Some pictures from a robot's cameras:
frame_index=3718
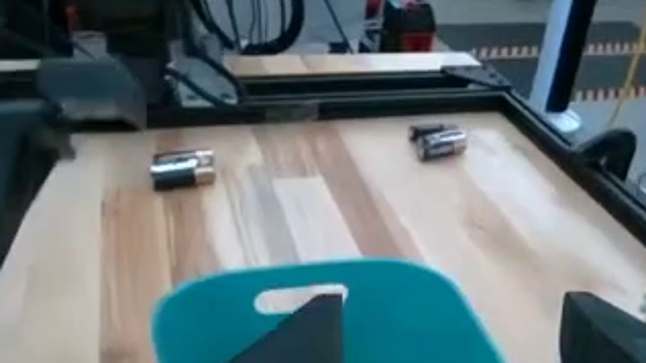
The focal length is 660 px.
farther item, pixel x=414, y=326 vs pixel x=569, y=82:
pixel x=569, y=82
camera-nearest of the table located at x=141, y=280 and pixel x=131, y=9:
the table located at x=141, y=280
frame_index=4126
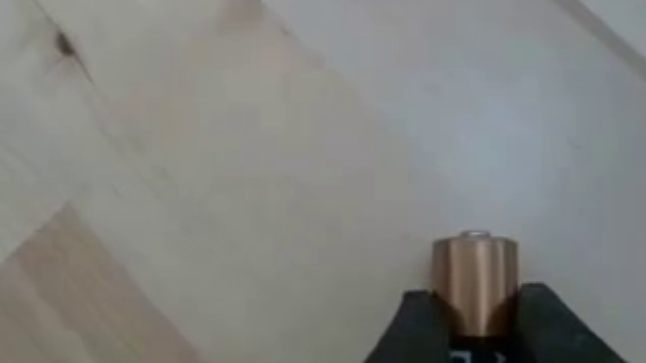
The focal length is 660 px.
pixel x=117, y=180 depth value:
5.0 in
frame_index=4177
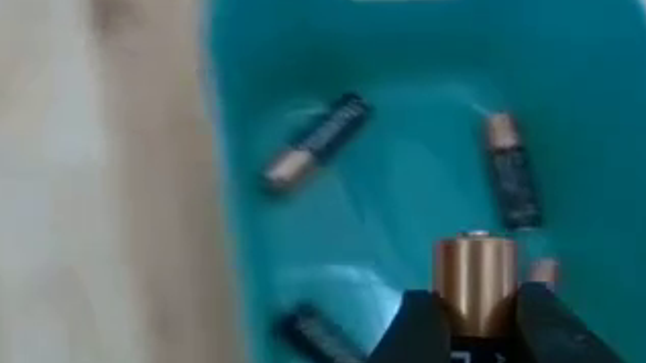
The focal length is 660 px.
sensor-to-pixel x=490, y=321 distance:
3.6 in
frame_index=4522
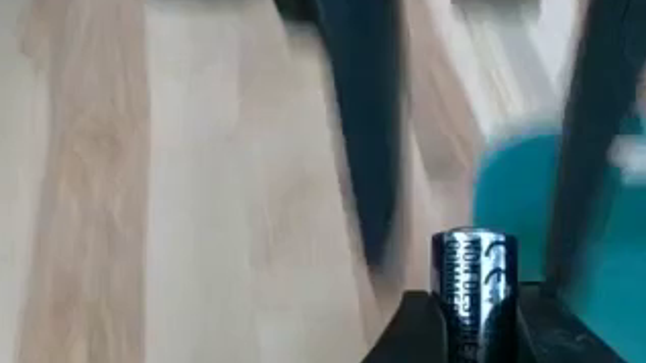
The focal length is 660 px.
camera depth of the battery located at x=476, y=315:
3.8 in
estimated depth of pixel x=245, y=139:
13.0 in
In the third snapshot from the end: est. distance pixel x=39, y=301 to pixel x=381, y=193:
2.6 in
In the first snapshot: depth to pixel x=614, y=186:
21.6 in
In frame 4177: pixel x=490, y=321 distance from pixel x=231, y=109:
5.6 in
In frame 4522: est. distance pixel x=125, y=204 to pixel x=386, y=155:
8.6 in
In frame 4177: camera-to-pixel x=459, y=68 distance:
10.4 in
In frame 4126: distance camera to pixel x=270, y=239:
4.7 in
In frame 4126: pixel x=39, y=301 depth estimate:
4.9 in
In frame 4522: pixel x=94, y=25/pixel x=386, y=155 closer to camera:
pixel x=386, y=155
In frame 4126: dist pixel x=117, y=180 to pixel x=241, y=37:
1.4 in
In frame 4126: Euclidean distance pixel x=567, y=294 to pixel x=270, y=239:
2.1 in
